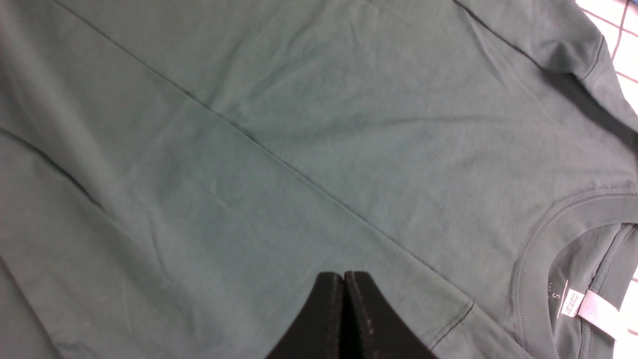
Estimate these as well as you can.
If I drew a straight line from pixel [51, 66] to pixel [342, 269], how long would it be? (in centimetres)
Roughly 23.8 centimeters.

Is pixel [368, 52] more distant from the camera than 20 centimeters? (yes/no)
Yes.

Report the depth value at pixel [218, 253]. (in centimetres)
Roughly 30.5 centimeters.

